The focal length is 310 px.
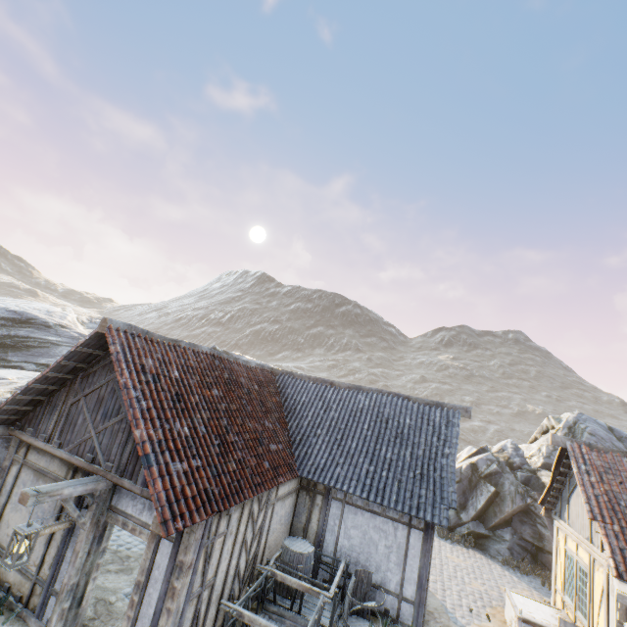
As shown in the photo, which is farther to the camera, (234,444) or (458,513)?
(458,513)

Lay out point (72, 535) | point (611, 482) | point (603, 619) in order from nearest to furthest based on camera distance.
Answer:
1. point (72, 535)
2. point (603, 619)
3. point (611, 482)

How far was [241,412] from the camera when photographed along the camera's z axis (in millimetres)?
8938

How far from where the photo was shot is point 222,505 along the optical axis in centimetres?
618

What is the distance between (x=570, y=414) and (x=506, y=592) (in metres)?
11.0

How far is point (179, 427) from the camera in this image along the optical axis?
644cm

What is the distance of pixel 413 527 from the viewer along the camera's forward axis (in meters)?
8.98

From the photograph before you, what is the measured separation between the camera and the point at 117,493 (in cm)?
639

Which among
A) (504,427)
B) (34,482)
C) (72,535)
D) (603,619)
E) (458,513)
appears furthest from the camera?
(504,427)

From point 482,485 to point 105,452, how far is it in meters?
17.9

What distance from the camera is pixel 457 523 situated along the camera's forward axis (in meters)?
16.1

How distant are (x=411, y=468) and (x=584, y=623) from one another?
598 centimetres

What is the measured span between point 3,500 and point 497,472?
790 inches

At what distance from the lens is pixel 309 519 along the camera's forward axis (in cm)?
995

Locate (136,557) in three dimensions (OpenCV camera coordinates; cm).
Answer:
(-497, 686, 880)

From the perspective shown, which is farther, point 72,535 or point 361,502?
point 361,502

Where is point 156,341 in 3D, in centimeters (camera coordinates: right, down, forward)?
(-388, 69, 774)

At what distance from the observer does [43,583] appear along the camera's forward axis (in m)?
6.31

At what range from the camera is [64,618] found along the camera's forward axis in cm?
580

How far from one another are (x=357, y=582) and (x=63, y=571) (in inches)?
277

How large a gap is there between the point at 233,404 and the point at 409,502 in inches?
217

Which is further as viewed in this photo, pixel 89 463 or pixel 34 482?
pixel 34 482

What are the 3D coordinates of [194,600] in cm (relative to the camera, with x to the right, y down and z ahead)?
(-222, 535, 585)
